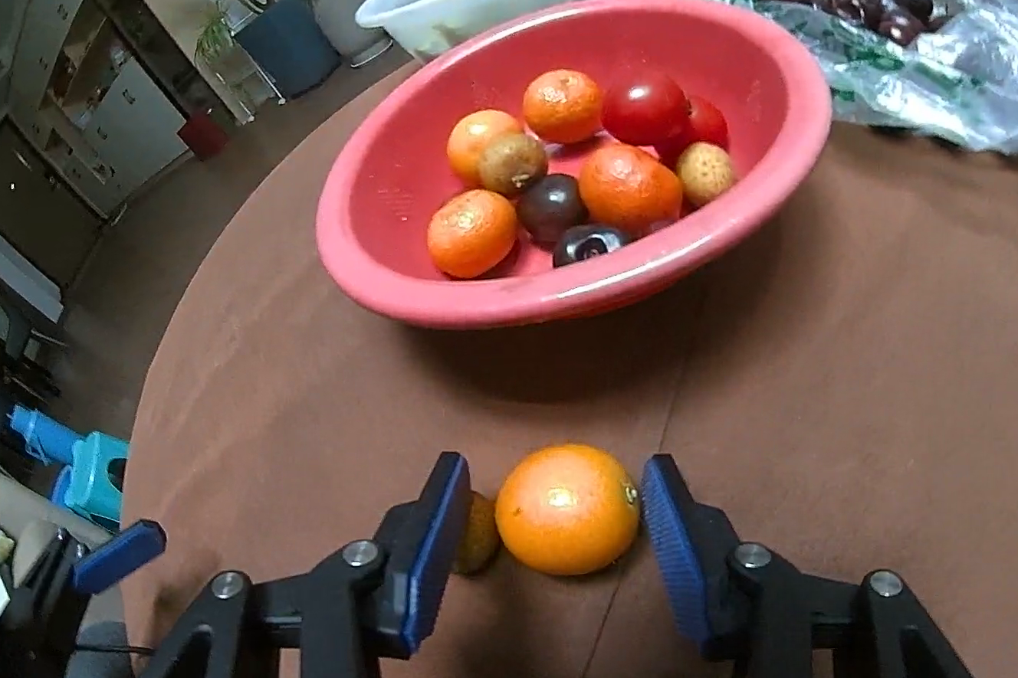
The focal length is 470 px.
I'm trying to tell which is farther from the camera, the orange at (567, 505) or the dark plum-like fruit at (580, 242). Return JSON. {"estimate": "dark plum-like fruit"}
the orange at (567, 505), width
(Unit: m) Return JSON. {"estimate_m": 0.036}
